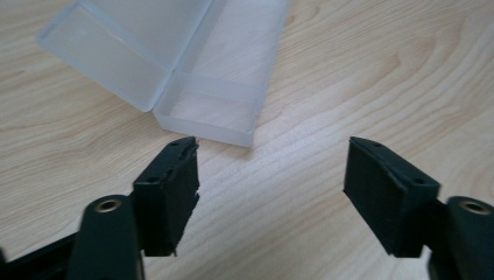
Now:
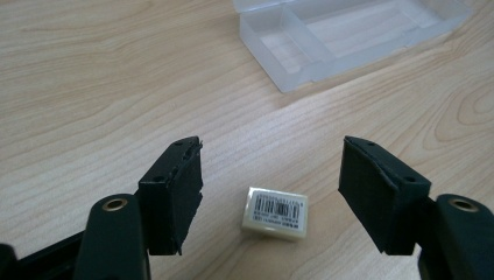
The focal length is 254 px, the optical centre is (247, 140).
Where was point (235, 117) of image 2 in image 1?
[208, 224]
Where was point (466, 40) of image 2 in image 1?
[477, 93]
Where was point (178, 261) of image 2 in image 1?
out of view
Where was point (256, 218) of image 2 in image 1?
out of view
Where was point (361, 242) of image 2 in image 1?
out of view
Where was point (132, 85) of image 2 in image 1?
[101, 190]
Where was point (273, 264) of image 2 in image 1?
out of view
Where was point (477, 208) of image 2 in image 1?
on the gripper
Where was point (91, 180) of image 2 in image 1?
out of view
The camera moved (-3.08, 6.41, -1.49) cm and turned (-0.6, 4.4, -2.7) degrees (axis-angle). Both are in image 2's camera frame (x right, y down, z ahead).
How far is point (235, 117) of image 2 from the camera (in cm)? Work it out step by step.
Match in image 1: (208, 224)
Lens distortion: small
Without the rotation = (208, 224) rotated by (0.6, -4.4, 2.7) degrees = (184, 220)
Disparity in y = 220 - 117 = 103 px
Pixels from centre = 220 - 140 = 80 px
Depth = (focal length × move down - pixels from centre × move ahead) / disparity = (254 × 6.41 - 80 × (-1.49)) / 103 = (1628.14 - (-119.2)) / 103 = 1747.34 / 103 = 17.0 cm
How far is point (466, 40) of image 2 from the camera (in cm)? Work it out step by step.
Match in image 1: (477, 93)
Lens distortion: small
Without the rotation = (477, 93) rotated by (0.6, -4.4, 2.7) degrees = (446, 103)
Disparity in y = 103 - 40 = 63 px
Pixels from centre = 103 - 140 = -37 px
Depth = (focal length × move down - pixels from centre × move ahead) / disparity = (254 × 6.41 - (-37) × (-1.49)) / 63 = (1628.14 - 55.13) / 63 = 1573.01 / 63 = 25.0 cm
